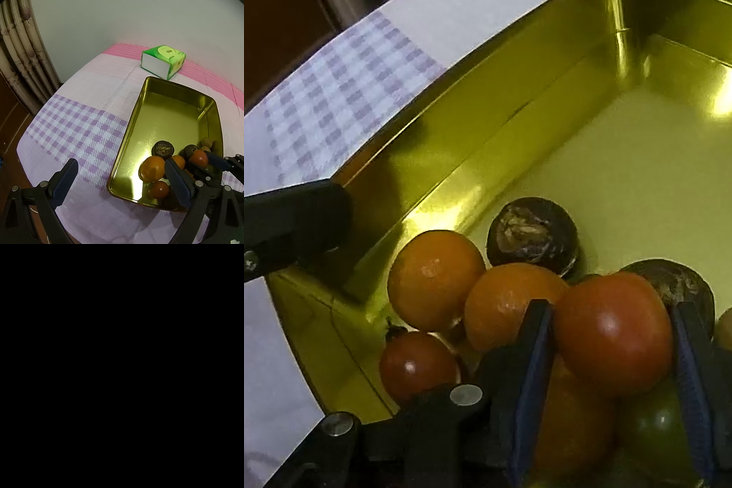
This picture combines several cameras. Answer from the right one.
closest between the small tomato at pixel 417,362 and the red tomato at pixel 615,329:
the red tomato
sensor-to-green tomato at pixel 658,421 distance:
10.7cm
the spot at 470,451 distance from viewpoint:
7.3cm
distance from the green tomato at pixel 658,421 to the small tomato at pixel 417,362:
8.2cm
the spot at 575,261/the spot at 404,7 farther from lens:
the spot at 404,7
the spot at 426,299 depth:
15.5cm
